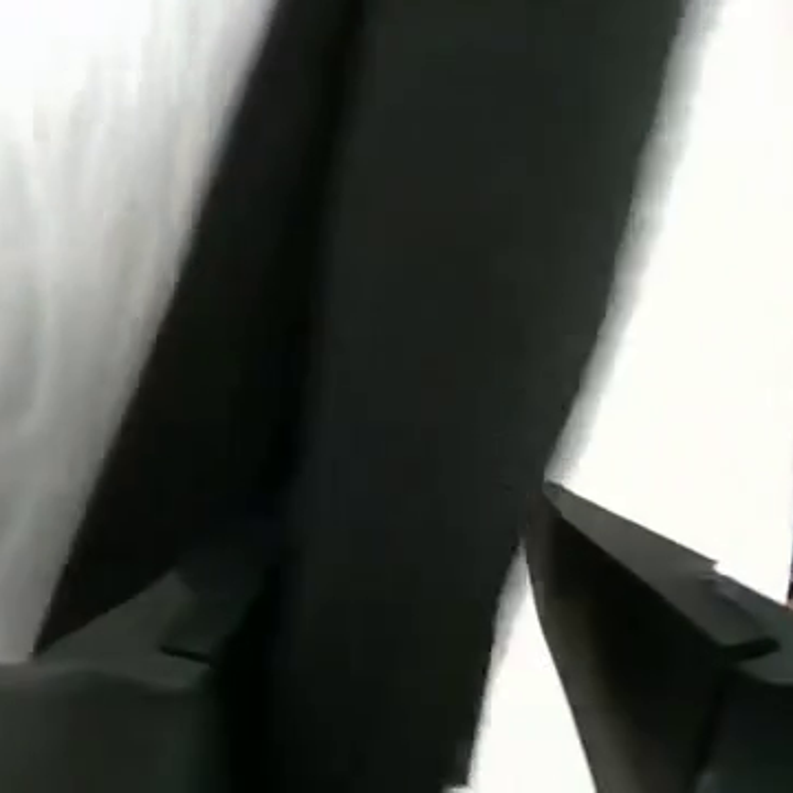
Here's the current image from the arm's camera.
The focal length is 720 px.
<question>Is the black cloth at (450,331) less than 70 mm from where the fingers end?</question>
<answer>yes</answer>
